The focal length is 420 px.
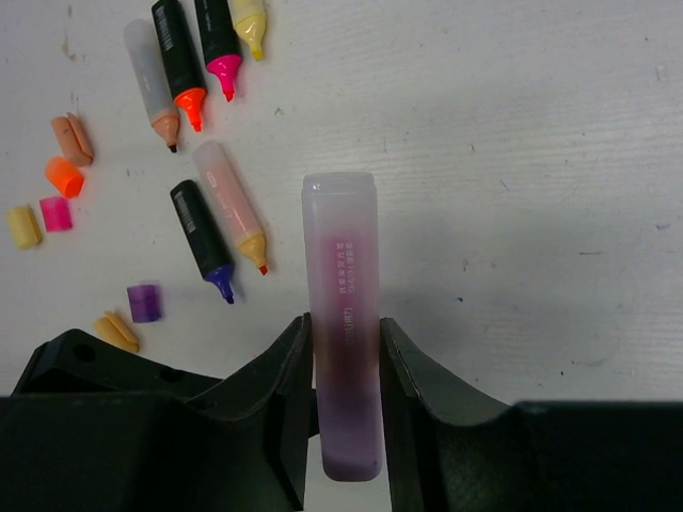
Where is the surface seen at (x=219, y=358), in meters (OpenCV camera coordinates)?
(-0.104, 0.077, 0.333)

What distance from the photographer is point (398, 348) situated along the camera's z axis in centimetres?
11.4

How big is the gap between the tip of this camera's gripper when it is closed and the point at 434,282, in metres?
0.11

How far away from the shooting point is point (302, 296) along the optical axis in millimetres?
291

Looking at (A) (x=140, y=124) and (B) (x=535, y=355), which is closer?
(B) (x=535, y=355)

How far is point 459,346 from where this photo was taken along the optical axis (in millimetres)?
248

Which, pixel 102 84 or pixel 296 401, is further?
pixel 102 84

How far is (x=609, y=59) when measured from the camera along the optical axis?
19.9cm

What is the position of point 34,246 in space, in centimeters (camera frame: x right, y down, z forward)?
(-32.3, -1.6, 42.4)

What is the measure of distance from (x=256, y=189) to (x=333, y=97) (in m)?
0.08

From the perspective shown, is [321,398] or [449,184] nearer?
[321,398]

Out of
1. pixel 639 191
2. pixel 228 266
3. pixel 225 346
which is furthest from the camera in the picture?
pixel 225 346

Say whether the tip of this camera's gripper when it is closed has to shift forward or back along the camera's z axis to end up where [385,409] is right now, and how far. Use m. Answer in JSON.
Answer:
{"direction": "back", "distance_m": 0.031}

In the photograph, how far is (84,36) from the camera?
1.160 ft

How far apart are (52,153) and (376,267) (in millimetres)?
401

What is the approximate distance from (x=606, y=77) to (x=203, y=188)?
265mm

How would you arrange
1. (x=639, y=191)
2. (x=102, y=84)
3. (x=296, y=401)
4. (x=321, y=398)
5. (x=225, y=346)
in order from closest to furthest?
(x=296, y=401) < (x=321, y=398) < (x=639, y=191) < (x=225, y=346) < (x=102, y=84)

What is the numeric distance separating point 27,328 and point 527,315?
1.645 feet

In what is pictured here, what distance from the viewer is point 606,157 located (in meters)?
0.20

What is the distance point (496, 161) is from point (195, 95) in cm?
21.1

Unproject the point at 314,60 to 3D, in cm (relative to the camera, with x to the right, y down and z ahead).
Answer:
(-2.3, -12.8, 26.5)

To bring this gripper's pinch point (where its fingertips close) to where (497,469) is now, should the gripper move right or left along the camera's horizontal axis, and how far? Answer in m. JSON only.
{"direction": "right", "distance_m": 0.017}

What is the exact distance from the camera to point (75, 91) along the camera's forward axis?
36.8 cm

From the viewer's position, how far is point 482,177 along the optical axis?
23.0 centimetres

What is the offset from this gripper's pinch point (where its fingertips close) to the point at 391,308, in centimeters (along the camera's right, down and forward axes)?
(2.7, 1.1, 11.5)

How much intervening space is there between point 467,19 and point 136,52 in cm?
24.2

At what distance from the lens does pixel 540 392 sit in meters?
0.23
